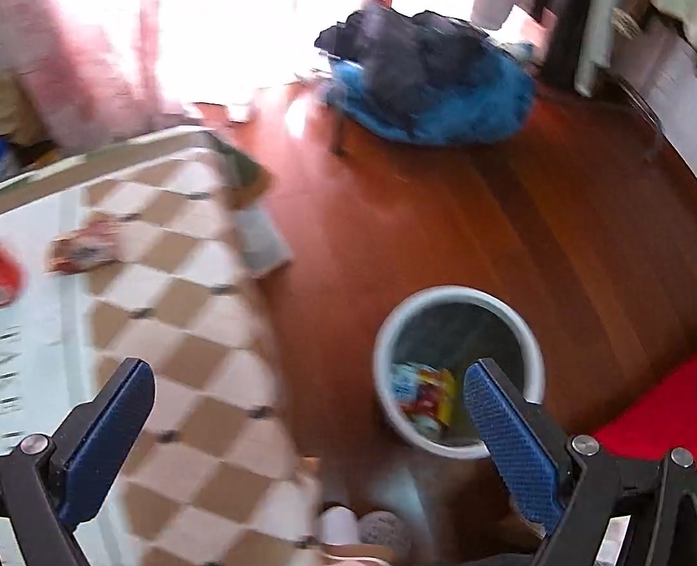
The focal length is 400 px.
What's the z-distance of the snack wrapper at (85, 253) from the camera? Answer in a sentence. Answer: Relative to the camera, the snack wrapper at (85, 253) sits at a depth of 34.1cm.
Less than 60cm between the lens and the point at (283, 153)? Reply YES or NO. Answer: NO
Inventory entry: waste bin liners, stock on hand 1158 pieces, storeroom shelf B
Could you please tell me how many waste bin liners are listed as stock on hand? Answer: The entry lists 1158 pieces in stock.
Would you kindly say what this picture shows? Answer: It shows a gripper's view of a room with a patterned cloth-covered surface, a round bin on a wooden floor and a heap of fabric in the background.
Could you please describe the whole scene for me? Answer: A gripper with blue pads is held over a room with a reddish-brown wooden floor. On the left is a surface with a brown and white diamond-patterned cover and a small wrapper on it, and a round bin with colorful packaging inside stands on the floor. Near the bright window area at the back, dark and blue fabric is piled up.
What's the distance to the point at (555, 386) from the camera position? Answer in a sentence. Answer: Relative to the camera, the point at (555, 386) sits at a depth of 80.0cm.
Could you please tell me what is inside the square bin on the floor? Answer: The bin is round; it holds colorful packaging.
